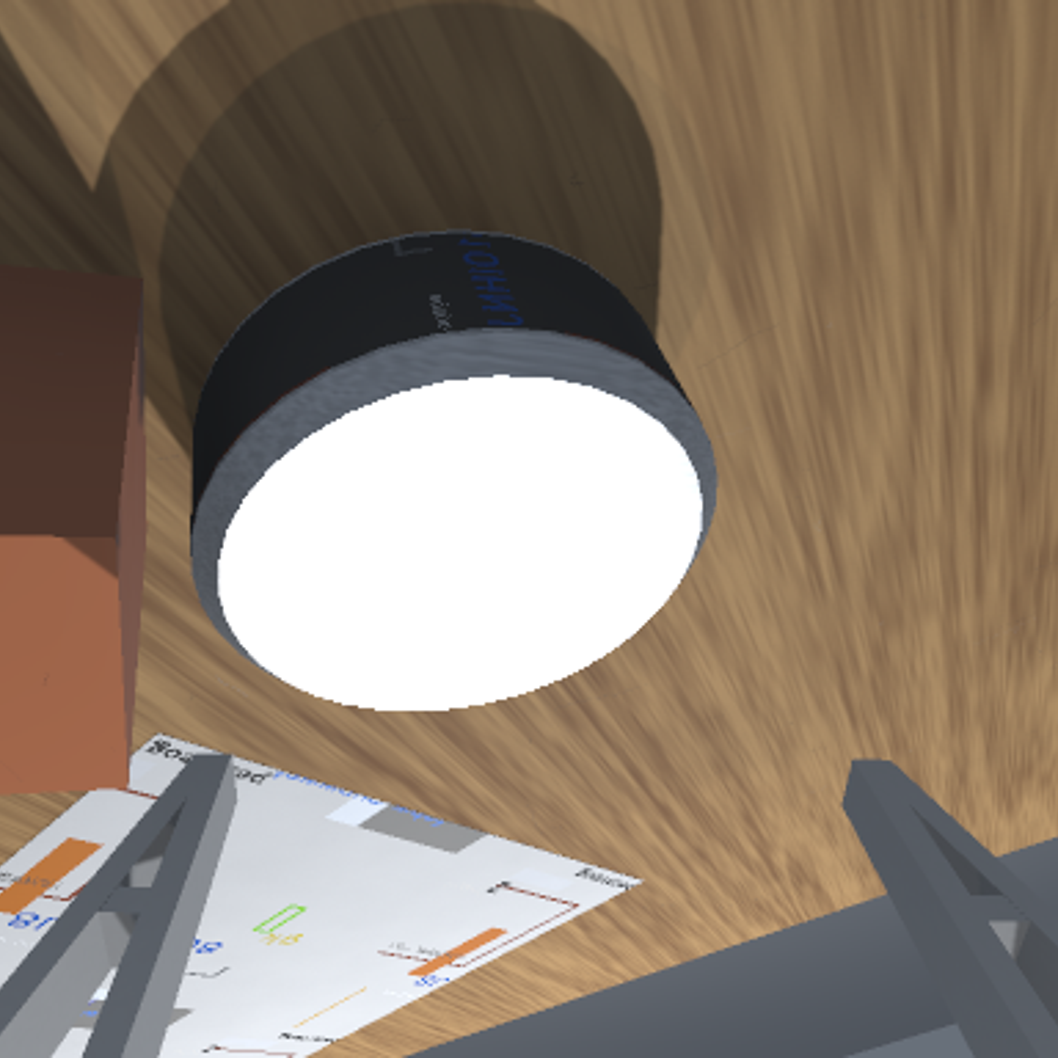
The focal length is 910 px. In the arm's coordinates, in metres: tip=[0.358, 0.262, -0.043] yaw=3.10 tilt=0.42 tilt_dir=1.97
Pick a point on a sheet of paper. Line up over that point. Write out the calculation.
Sheet of paper: pixel (276, 927)
Going straight down, the gripper lands at: (470, 519)
Error right in the image ≈ -0.059 m
Error up in the image ≈ -0.229 m
Image right, in the arm's axes = (cos(yaw), sin(yaw)) = (cos(3.10), sin(3.10)) = (-0.999, 0.042)
Image up, in the arm's axes = (-sin(yaw), cos(yaw)) = (-0.042, -0.999)
Move = error right × image right + error up × image up = -0.059 × (-0.999, 0.042) + (-0.229) × (-0.042, -0.999) = (0.069, 0.226) m
Target = tip + move = (0.358, 0.262) + (0.069, 0.226) = (0.427, 0.488) m
Length of the move = √(0.069² + 0.226²) = 0.236 m
Lined up to begin with (within 0.02 m)? 0.236 ≥ 0.02, so no
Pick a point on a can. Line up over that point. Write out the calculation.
Can: pixel (442, 475)
Going straight down, the gripper lands at: (470, 519)
Error right in the image ≈ -0.004 m
Error up in the image ≈ 0.010 m
Image right, in the arm's axes = (cos(yaw), sin(yaw)) = (cos(3.10), sin(3.10)) = (-0.999, 0.042)
Image up, in the arm's axes = (-sin(yaw), cos(yaw)) = (-0.042, -0.999)
Move = error right × image right + error up × image up = -0.004 × (-0.999, 0.042) + 0.010 × (-0.042, -0.999) = (0.004, -0.010) m
Target = tip + move = (0.358, 0.262) + (0.004, -0.010) = (0.362, 0.252) m
Length of the move = √(0.004² + (-0.010)²) = 0.011 m
Lined up to begin with (within 0.02 m)? 0.011 < 0.02, so yes
